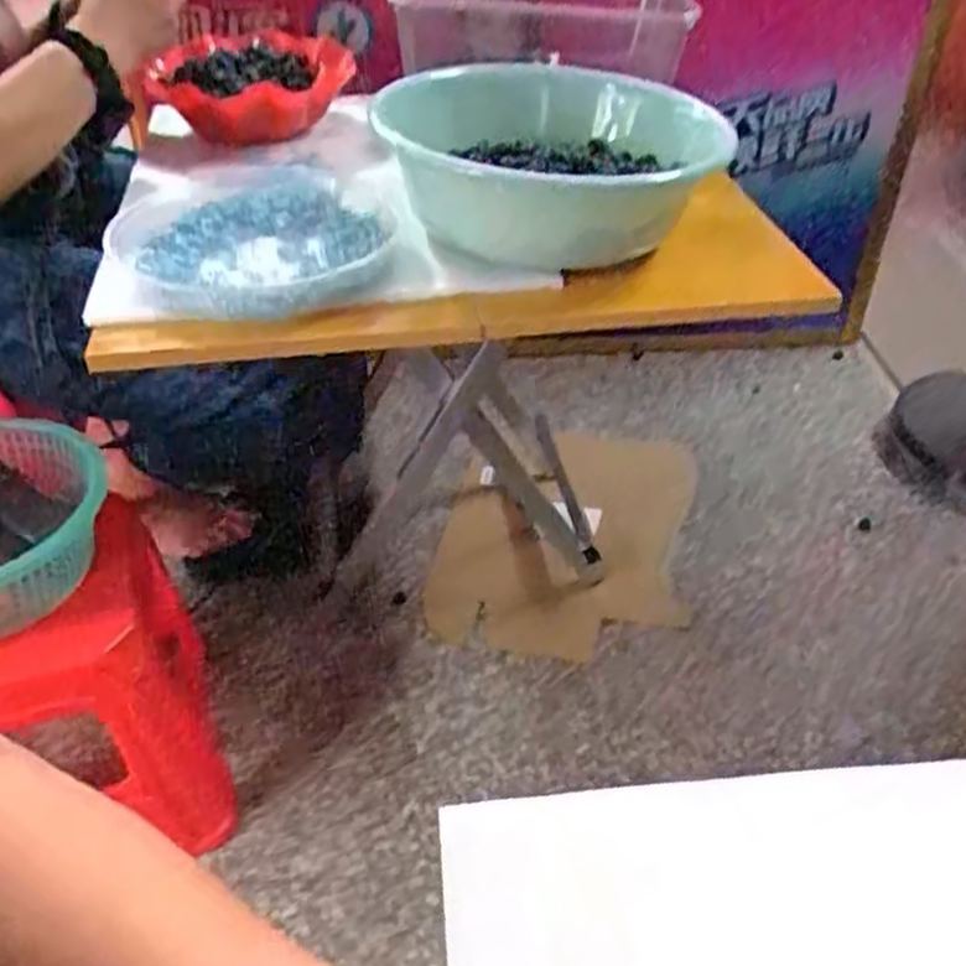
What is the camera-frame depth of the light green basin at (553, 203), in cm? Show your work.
Edges: (374, 131), (736, 131)
True size across the line of sight ≈ 33.6 cm
Apparent size = 736 - 374 = 362 px
Focal length ≈ 910 px
Distance = focal length * true size / apparent size = 910 * 33.6 / 362 = 84.5 cm
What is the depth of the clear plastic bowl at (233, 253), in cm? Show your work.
Edges: (127, 271), (393, 218)
True size across the line of sight ≈ 23.8 cm
Apparent size = sqrt((393 - 127)^2 + (271 - 218)^2) = 271 px
Distance = focal length * true size / apparent size = 910 * 23.8 / 271 = 79.9 cm
